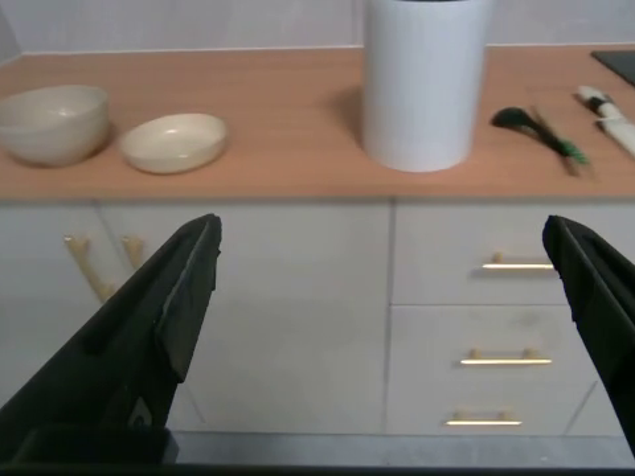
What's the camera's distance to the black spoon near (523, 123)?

577 millimeters.

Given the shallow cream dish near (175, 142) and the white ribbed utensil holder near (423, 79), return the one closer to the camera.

The nearer one is the white ribbed utensil holder.

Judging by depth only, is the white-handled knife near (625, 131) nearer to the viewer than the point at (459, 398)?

yes

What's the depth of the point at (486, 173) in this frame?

Roughly 511 millimeters.

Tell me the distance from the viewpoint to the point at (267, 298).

That's 679 millimeters.

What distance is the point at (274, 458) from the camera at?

1029 millimeters from the camera.

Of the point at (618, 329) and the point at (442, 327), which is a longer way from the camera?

The point at (442, 327) is deeper.

